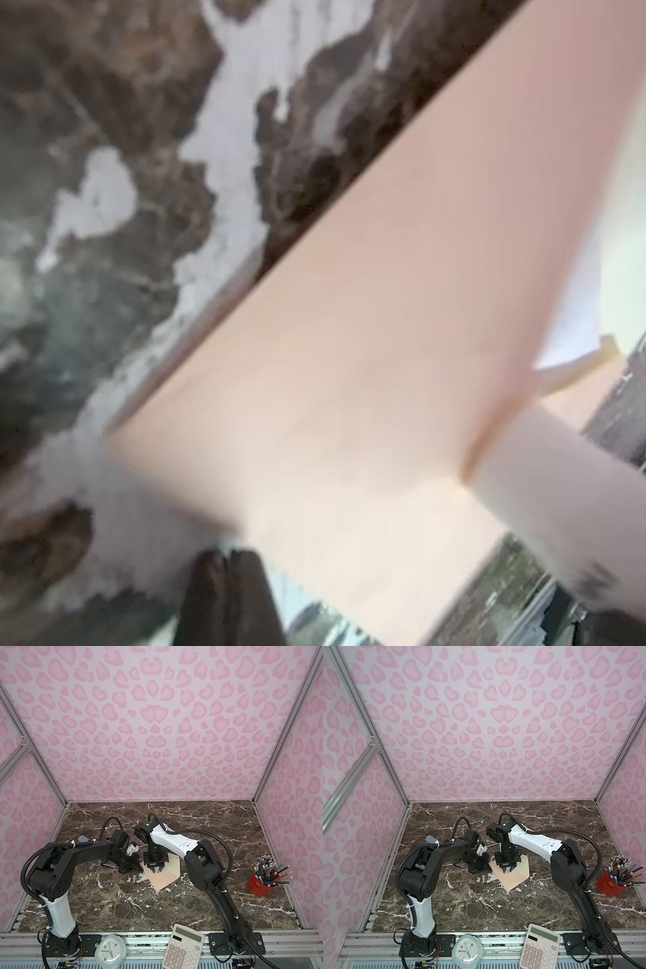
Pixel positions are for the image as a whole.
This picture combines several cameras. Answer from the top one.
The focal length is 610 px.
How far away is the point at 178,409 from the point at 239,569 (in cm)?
2.7

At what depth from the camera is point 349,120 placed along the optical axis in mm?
74

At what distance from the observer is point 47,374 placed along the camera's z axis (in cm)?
5.8

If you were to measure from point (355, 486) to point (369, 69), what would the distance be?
71 mm

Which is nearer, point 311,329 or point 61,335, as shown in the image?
point 61,335

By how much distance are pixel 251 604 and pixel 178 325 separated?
37 millimetres

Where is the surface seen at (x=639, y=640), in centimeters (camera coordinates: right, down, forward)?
(4.9, 4.7, 11.5)

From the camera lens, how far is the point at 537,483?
131 millimetres

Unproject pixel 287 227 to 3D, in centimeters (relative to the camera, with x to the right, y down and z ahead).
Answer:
(-0.5, -1.1, 7.5)

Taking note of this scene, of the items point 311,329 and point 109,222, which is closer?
point 109,222

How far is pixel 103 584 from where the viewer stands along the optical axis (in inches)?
3.21

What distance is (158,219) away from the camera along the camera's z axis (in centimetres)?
5.9

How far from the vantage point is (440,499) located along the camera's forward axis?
5.80 inches

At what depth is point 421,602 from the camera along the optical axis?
0.180 meters

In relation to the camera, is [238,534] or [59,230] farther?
[238,534]

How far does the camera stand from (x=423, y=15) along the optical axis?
75 millimetres

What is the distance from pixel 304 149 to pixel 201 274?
1.8cm
